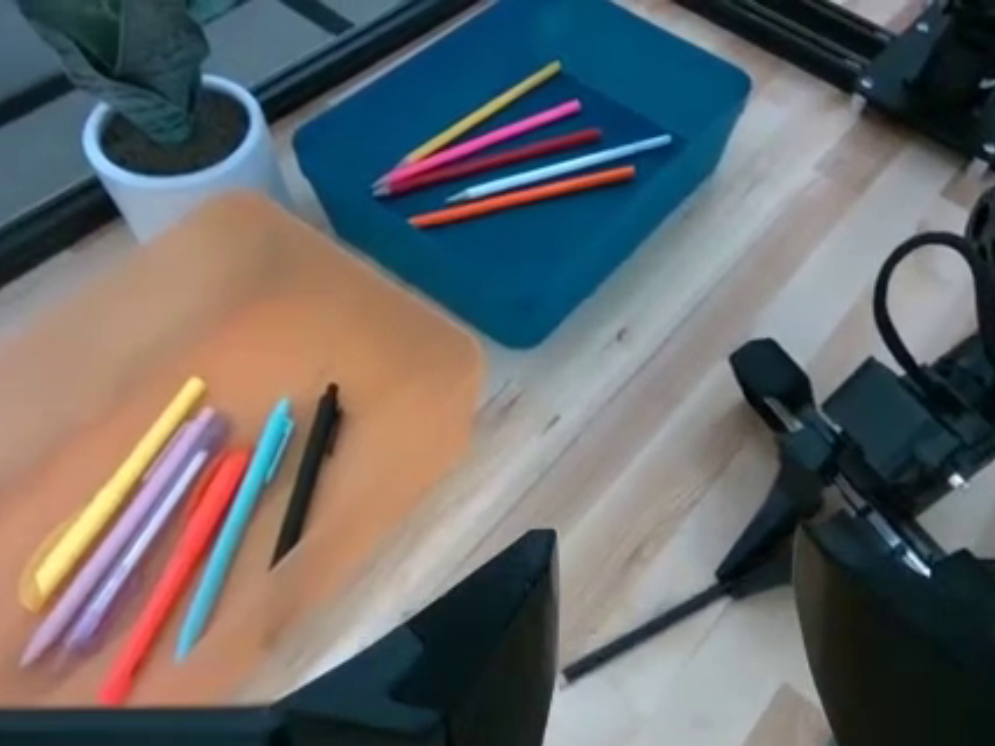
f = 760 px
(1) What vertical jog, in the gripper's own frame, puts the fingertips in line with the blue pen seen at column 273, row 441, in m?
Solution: down 0.089 m
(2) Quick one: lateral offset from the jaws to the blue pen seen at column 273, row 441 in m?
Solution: left 0.188 m
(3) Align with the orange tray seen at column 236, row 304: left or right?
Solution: left
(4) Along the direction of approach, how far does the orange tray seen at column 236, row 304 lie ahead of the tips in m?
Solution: 0.348 m
